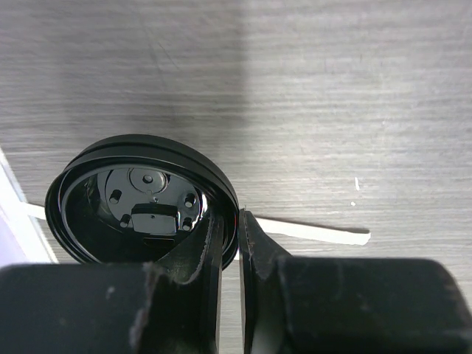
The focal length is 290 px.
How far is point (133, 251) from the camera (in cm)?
16.2
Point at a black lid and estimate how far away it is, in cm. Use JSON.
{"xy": [133, 195], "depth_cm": 15.0}
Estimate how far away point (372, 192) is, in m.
0.207
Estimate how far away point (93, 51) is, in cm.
15.9
